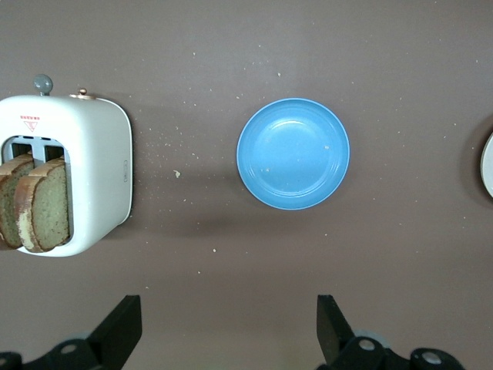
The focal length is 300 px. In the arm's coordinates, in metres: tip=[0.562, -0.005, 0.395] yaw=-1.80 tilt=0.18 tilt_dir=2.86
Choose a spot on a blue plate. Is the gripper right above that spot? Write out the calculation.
Blue plate: at (293, 144)
Going straight down, the gripper lands at: (245, 164)
Offset right in the image ≈ 0.089 m
Offset up in the image ≈ 0.034 m
Image right, in the arm's axes = (cos(yaw), sin(yaw)) = (cos(-1.80), sin(-1.80)) = (-0.227, -0.974)
Image up, in the arm's axes = (-sin(yaw), cos(yaw)) = (0.974, -0.227)
Move = offset right · image right + offset up · image up = 0.089 · (-0.227, -0.974) + 0.034 · (0.974, -0.227) = (0.013, -0.094) m
New position = tip + move = (0.562, -0.005) + (0.013, -0.094) = (0.575, -0.099) m
Length of the move = √(0.013² + (-0.094)²) = 0.095 m
Lined up (within 0.02 m)? 0.095 ≥ 0.02, so no
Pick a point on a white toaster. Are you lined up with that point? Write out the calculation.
White toaster: at (82, 127)
Going straight down, the gripper lands at: (245, 164)
Offset right in the image ≈ -0.207 m
Offset up in the image ≈ 0.081 m
Image right, in the arm's axes = (cos(yaw), sin(yaw)) = (cos(-1.80), sin(-1.80)) = (-0.227, -0.974)
Image up, in the arm's axes = (-sin(yaw), cos(yaw)) = (0.974, -0.227)
Move = offset right · image right + offset up · image up = -0.207 · (-0.227, -0.974) + 0.081 · (0.974, -0.227) = (0.126, 0.183) m
New position = tip + move = (0.562, -0.005) + (0.126, 0.183) = (0.688, 0.178) m
Length of the move = √(0.126² + 0.183²) = 0.222 m
Lined up (within 0.02 m)? 0.222 ≥ 0.02, so no
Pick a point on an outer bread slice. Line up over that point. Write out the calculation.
Outer bread slice: at (41, 210)
Going straight down, the gripper lands at: (245, 164)
Offset right in the image ≈ -0.237 m
Offset up in the image ≈ -0.010 m
Image right, in the arm's axes = (cos(yaw), sin(yaw)) = (cos(-1.80), sin(-1.80)) = (-0.227, -0.974)
Image up, in the arm's axes = (-sin(yaw), cos(yaw)) = (0.974, -0.227)
Move = offset right · image right + offset up · image up = -0.237 · (-0.227, -0.974) + (-0.010) · (0.974, -0.227) = (0.044, 0.233) m
New position = tip + move = (0.562, -0.005) + (0.044, 0.233) = (0.606, 0.228) m
Length of the move = √(0.044² + 0.233²) = 0.237 m
Lined up before moving (within 0.02 m)? 0.237 ≥ 0.02, so no
